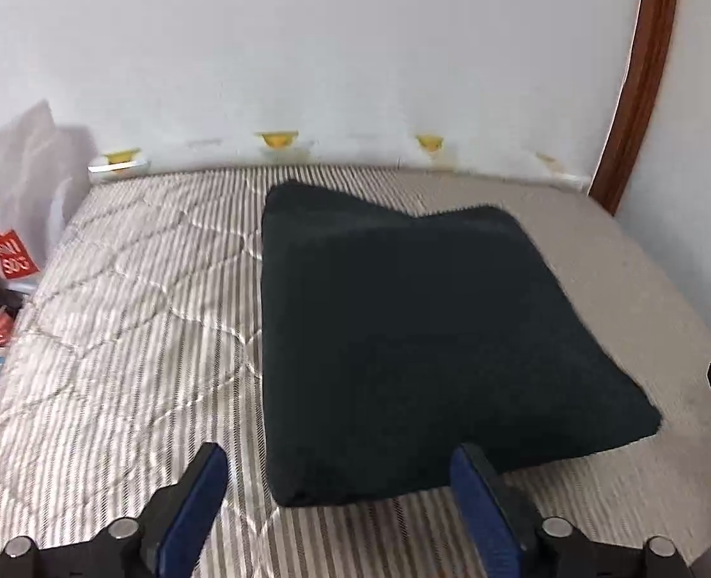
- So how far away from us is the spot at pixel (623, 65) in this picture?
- Its depth is about 629 millimetres.
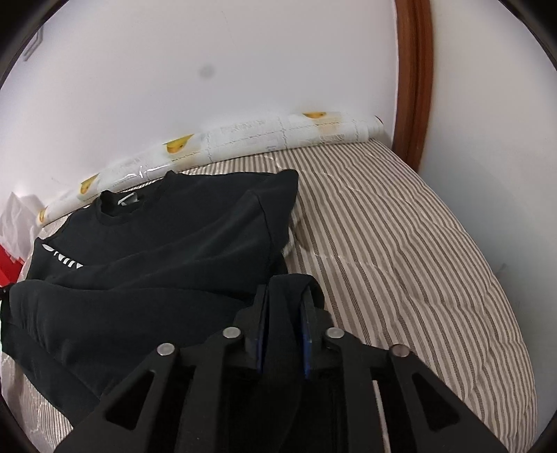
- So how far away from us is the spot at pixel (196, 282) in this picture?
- Its depth is about 145 millimetres.
